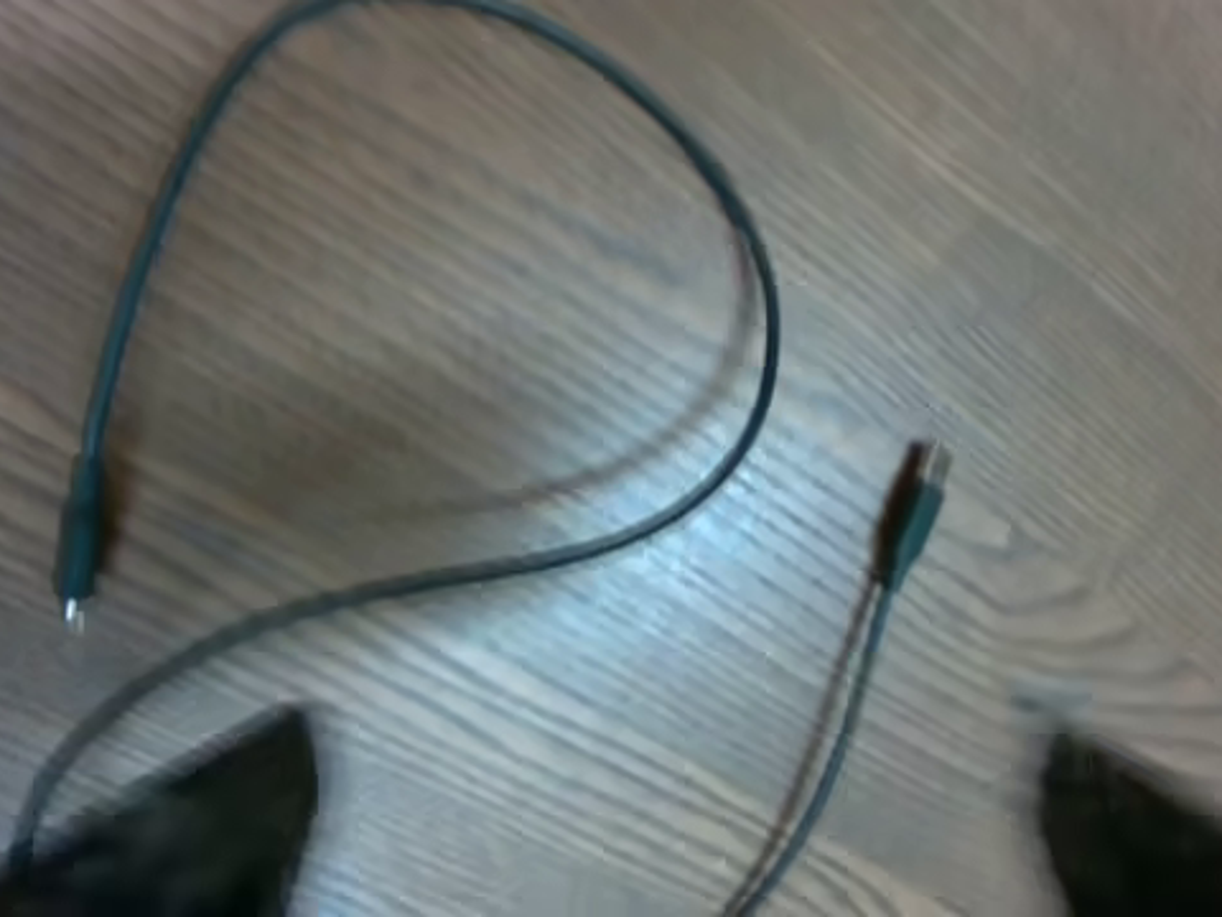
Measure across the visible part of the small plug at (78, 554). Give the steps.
Actual span: about 4.3 cm
Edges: (69, 627), (91, 457)
Span in the image = sqrt((91 - 69)^2 + (627 - 457)^2) = 171 px
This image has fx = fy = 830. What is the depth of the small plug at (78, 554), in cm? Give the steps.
Depth = focal length * actual span / span in the image = 830 * 4.3 / 171 = 20.9 cm
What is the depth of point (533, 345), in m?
0.236
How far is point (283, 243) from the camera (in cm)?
21.5
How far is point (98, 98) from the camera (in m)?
0.200
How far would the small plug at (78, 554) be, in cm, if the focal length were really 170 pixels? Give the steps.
Depth = focal length * actual span / span in the image = 170 * 4.3 / 171 = 4.3 cm
